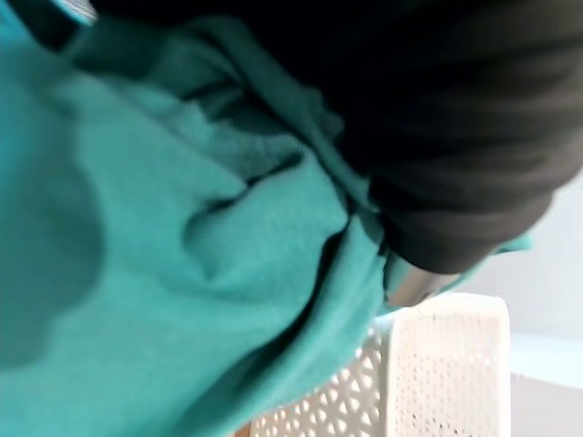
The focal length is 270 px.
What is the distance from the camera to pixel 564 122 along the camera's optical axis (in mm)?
60

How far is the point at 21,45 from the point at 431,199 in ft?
0.339

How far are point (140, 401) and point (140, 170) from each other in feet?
0.184

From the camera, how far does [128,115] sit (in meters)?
0.062

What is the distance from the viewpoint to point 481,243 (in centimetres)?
7.7

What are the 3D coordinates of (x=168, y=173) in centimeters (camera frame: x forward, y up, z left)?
(6.4, 1.2, 3.0)

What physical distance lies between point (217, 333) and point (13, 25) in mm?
94

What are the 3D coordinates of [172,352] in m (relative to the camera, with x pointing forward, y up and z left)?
(0.067, -0.030, 0.031)

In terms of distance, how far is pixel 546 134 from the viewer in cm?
6.1

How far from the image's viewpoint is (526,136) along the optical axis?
0.060 meters

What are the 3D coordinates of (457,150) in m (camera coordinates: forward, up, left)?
(0.066, 0.018, -0.038)

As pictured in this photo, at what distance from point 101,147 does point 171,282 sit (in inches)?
1.31

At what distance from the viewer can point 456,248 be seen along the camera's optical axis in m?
0.078

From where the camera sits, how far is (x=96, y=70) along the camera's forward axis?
0.237 feet

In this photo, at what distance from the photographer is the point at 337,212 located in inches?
2.81

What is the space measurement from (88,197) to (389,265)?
0.079 m

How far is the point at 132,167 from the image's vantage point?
6.2cm

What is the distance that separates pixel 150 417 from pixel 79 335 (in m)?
0.029
